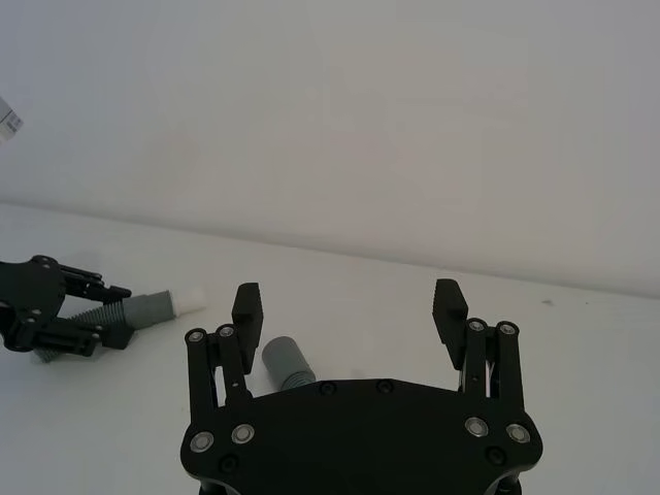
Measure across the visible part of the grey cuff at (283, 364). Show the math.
Real size ≈ 2.7 cm
Endpoints: (267, 373), (303, 355)
Apparent size = sqrt((303 - 267)^2 + (373 - 355)^2) = 40 px
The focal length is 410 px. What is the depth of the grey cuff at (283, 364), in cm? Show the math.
Depth = focal length * real size / apparent size = 410 * 2.7 / 40 = 27.7 cm
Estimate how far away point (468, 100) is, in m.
0.36
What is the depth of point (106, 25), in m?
0.41
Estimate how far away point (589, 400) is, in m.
0.28
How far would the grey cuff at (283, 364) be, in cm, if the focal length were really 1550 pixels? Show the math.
Depth = focal length * real size / apparent size = 1550 * 2.7 / 40 = 104.6 cm
